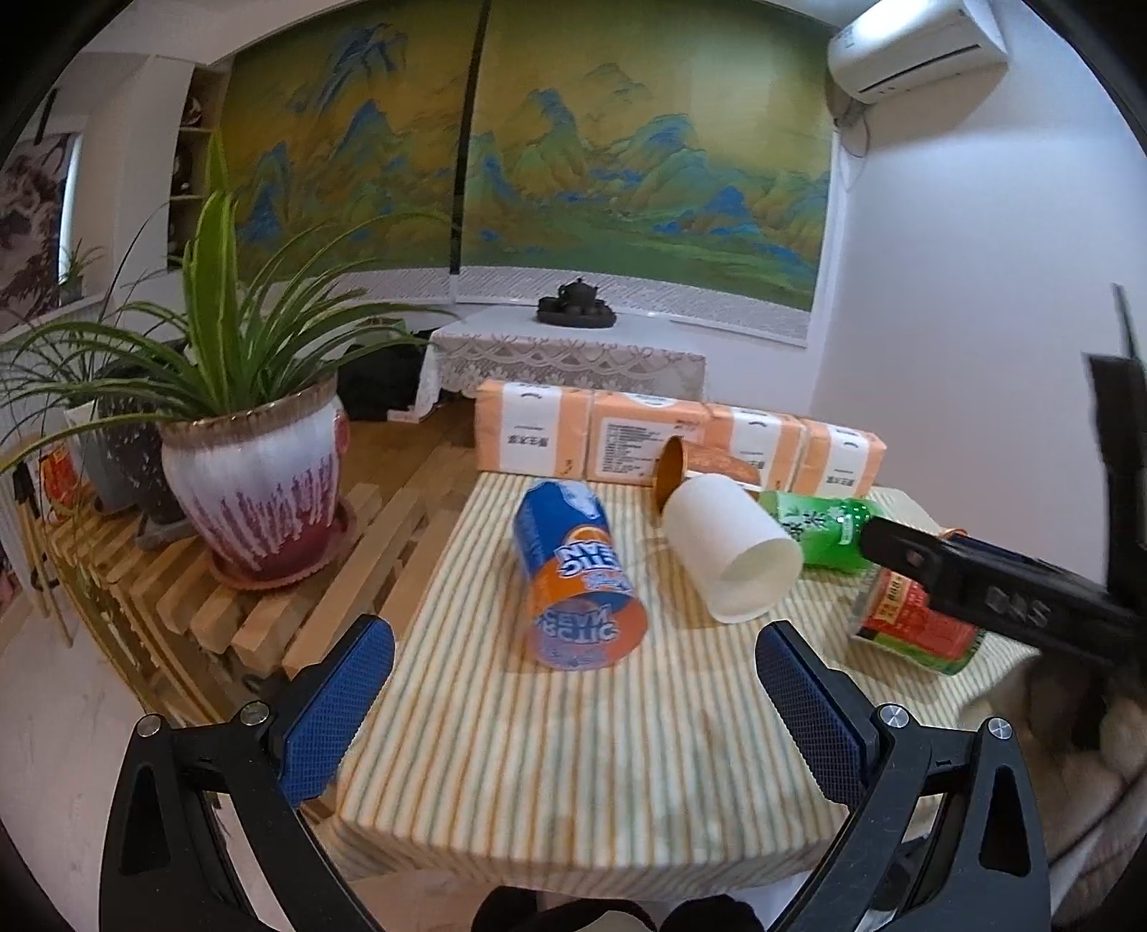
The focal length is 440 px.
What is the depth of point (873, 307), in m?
1.270
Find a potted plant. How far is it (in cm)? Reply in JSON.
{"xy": [249, 416], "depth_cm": 21.5}
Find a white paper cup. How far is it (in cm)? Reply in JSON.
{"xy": [738, 558], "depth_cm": 25.8}
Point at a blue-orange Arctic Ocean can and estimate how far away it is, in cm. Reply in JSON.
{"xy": [587, 616], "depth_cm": 22.3}
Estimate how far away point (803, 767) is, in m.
0.186
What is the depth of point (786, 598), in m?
0.314
